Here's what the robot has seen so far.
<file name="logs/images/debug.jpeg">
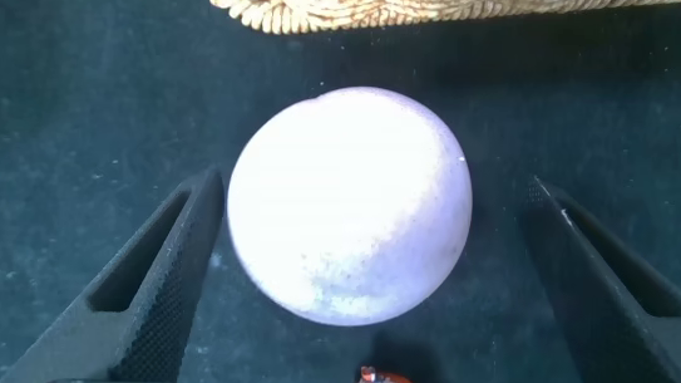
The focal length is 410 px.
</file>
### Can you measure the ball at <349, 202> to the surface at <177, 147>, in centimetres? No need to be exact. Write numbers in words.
seven centimetres

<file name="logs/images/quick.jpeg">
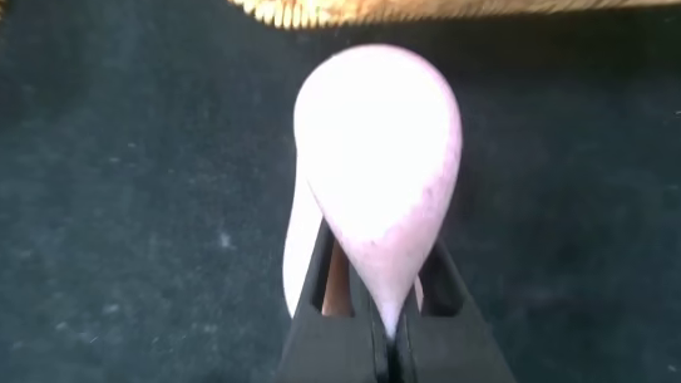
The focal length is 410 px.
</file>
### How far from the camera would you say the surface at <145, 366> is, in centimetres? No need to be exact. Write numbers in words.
sixteen centimetres

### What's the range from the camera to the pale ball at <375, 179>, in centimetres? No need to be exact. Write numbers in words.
nine centimetres

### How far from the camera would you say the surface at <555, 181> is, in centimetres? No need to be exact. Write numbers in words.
fifteen centimetres

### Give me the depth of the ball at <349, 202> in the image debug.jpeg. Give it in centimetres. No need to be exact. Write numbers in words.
ten centimetres

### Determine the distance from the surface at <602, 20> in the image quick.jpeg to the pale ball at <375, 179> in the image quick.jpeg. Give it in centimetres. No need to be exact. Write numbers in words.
eleven centimetres

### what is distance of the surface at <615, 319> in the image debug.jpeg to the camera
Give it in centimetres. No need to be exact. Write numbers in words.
eight centimetres

